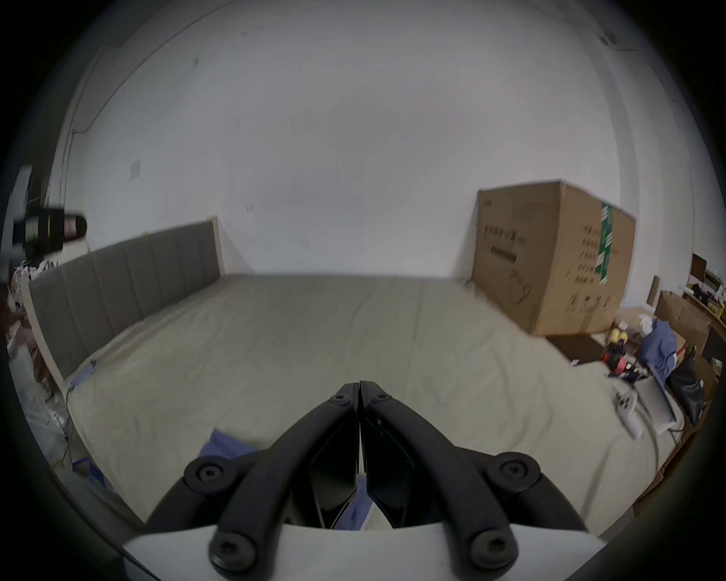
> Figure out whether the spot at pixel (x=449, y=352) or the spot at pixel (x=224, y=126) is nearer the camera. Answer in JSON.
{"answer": "spot at pixel (x=449, y=352)"}
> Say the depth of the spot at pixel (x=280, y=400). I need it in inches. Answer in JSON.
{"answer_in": 14.4}
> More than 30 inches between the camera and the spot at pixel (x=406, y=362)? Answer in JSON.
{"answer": false}
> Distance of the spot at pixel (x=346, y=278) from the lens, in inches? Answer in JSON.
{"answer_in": 42.5}
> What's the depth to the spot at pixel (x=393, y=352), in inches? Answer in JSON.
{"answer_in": 20.4}
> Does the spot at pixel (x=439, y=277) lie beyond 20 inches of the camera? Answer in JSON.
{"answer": true}
